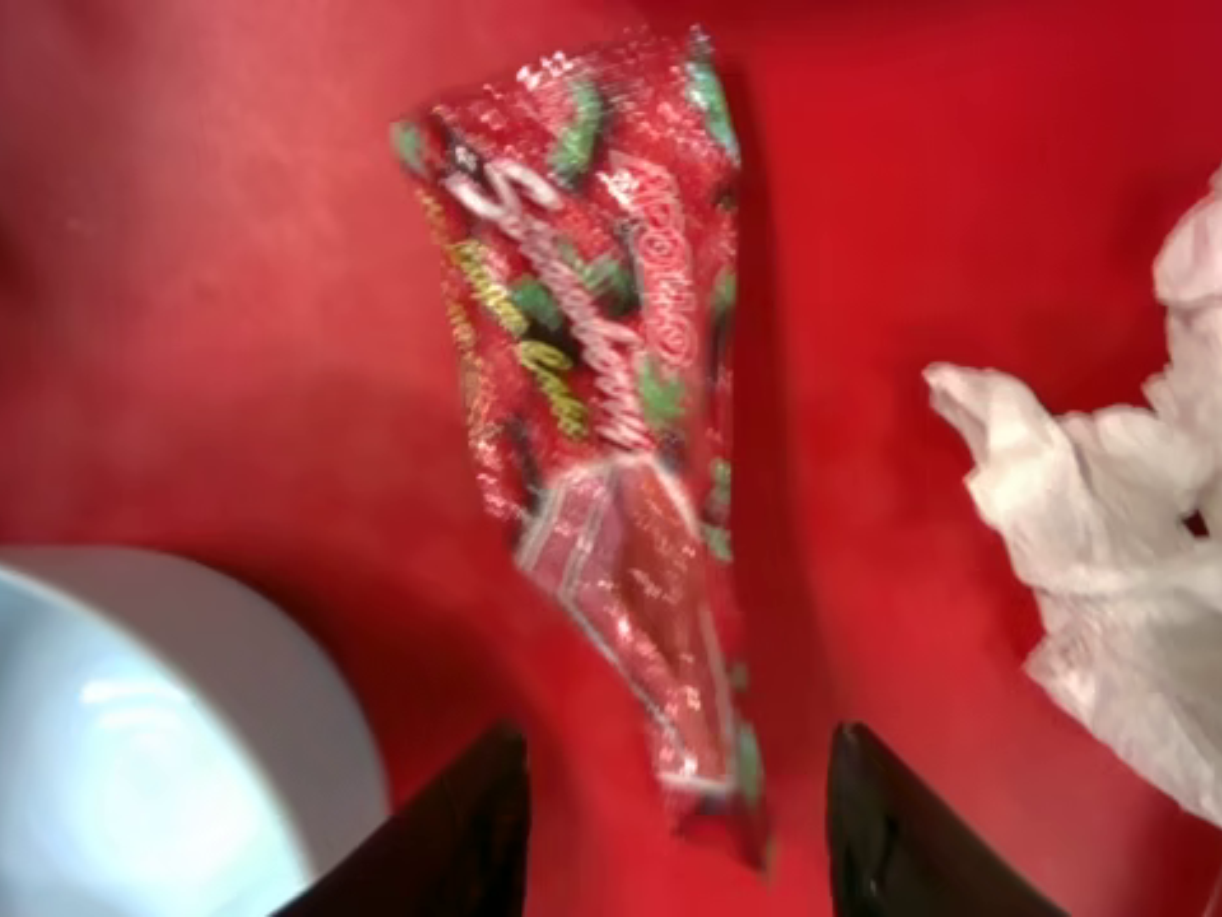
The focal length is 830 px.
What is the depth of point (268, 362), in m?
0.149
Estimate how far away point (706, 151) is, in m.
0.131
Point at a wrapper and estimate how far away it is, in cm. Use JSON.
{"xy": [574, 161], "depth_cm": 13.2}
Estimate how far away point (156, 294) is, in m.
0.149
